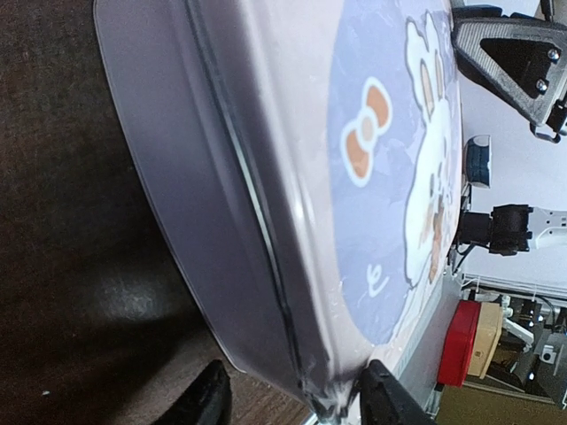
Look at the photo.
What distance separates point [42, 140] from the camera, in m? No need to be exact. 0.06
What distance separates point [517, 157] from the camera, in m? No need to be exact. 0.54
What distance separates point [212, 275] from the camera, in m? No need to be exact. 0.08
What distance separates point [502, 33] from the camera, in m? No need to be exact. 0.11
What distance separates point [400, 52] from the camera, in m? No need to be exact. 0.06
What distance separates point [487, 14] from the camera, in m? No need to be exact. 0.15
